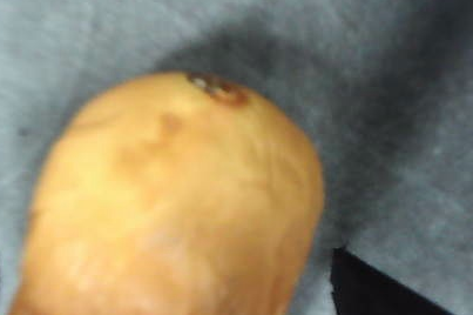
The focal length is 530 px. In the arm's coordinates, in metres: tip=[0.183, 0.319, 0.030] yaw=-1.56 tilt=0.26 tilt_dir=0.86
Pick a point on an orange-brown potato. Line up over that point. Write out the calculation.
Orange-brown potato: at (178, 196)
Where the gripper would land: (167, 269)
Error right in the image: about 0.008 m
Error up in the image: about 0.031 m
Image right, in the arm's axes = (cos(yaw), sin(yaw)) = (cos(-1.56), sin(-1.56)) = (0.011, -1.000)
Image up, in the arm's axes = (-sin(yaw), cos(yaw)) = (1.000, 0.011)
Move = error right * image right + error up * image up = 0.008 * (0.011, -1.000) + 0.031 * (1.000, 0.011) = (0.031, -0.008) m
Target = tip + move = (0.183, 0.319) + (0.031, -0.008) = (0.214, 0.311) m
Length of the move = sqrt(0.031^2 + (-0.008)^2) = 0.032 m
Already lined up (within 0.02 m)? 0.032 >= 0.02, so no
